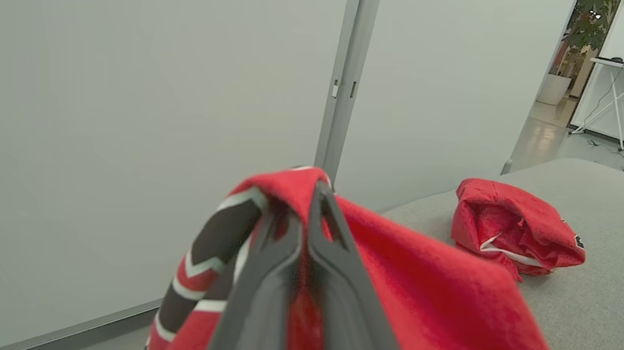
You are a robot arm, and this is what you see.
Operator: The spot at 401,106 is how far from the camera? Answer in a sentence.
Robot: The camera's distance to the spot at 401,106 comes out to 934 millimetres.
Operator: What's the range from the camera to the spot at 605,51? Answer in a sentence.
Robot: The scene depth at the spot at 605,51 is 3500 millimetres.
Operator: Which of these is closer to the viewer: the spot at 607,52 or the spot at 261,144? Answer in a sentence.
Robot: Between the spot at 607,52 and the spot at 261,144, the lens is nearest to the spot at 261,144.
Operator: If I'm looking through this camera, how far away is the spot at 618,30? Answer in a sentence.
Robot: The spot at 618,30 sits 3395 millimetres from the camera.
Operator: distance from camera to the spot at 147,203? Answer in a sentence.
Robot: The camera sees the spot at 147,203 at a depth of 606 millimetres.
